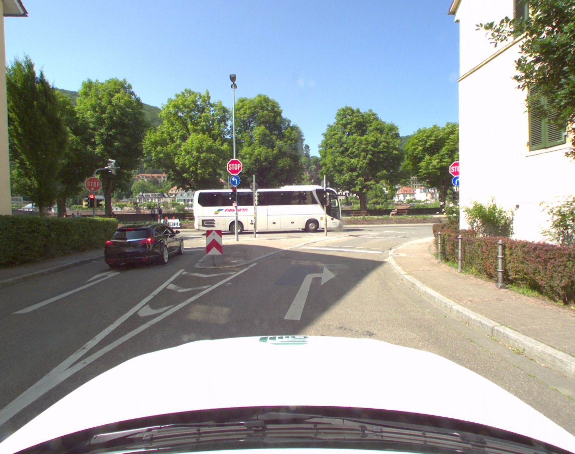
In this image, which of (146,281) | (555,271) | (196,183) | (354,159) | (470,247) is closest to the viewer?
(555,271)

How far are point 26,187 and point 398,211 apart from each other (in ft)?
116

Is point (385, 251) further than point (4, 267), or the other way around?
point (385, 251)

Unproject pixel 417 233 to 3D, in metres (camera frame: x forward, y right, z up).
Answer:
(22.16, 9.29, -0.47)

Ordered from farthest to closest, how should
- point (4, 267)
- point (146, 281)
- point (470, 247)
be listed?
point (4, 267) → point (146, 281) → point (470, 247)

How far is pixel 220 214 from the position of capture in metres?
23.6

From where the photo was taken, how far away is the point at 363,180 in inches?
1495

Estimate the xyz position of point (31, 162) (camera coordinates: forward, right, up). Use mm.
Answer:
(16998, -14698, 3673)

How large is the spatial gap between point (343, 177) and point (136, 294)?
116ft

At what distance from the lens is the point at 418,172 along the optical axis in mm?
42274

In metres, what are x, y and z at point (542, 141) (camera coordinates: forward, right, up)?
(8.50, 6.99, 2.32)

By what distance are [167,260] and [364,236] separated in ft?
45.6

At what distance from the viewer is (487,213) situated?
992 centimetres

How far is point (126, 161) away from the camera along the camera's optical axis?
3426 centimetres

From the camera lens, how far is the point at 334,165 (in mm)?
39817

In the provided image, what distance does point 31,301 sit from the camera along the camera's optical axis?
6.11 metres

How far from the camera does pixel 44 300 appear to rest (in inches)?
243

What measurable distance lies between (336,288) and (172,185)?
116ft

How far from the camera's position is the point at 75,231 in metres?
13.3

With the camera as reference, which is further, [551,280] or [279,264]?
[279,264]

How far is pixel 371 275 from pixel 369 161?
110 feet

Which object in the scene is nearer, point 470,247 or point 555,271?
point 555,271

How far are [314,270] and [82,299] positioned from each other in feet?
18.6
